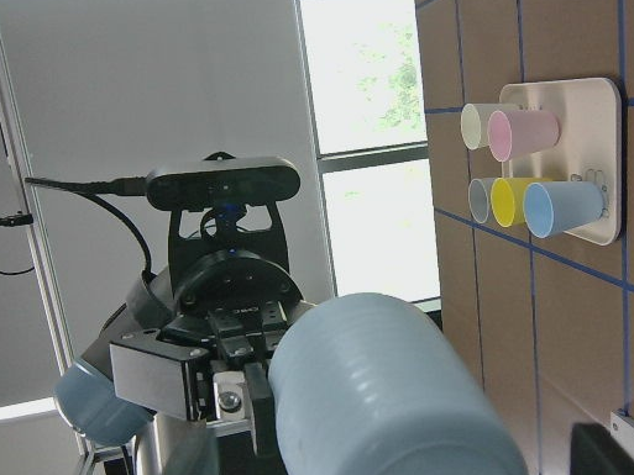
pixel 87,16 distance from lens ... 225 cm
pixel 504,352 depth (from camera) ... 115 cm
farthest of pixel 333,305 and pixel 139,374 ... Pixel 139,374
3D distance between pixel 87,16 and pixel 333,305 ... 240 cm
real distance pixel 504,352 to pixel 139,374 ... 103 cm
